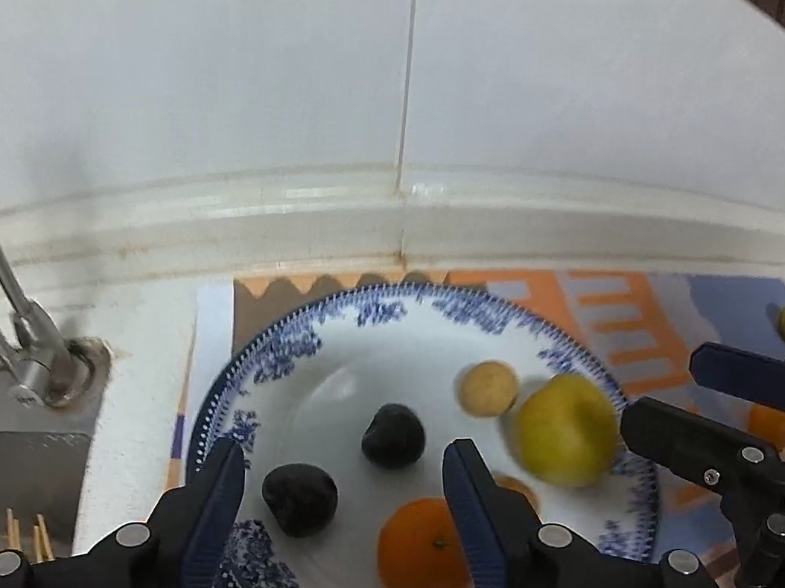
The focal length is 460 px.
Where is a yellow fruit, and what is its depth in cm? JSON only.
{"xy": [487, 392], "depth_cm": 20.1}
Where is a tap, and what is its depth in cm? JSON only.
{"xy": [44, 368], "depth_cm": 20.5}
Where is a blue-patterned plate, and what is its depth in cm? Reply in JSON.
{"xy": [301, 396], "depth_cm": 21.8}
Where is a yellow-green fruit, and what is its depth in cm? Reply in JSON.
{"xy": [565, 423], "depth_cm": 16.6}
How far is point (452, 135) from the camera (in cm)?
25.9
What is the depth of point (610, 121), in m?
0.253
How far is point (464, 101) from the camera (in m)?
0.242
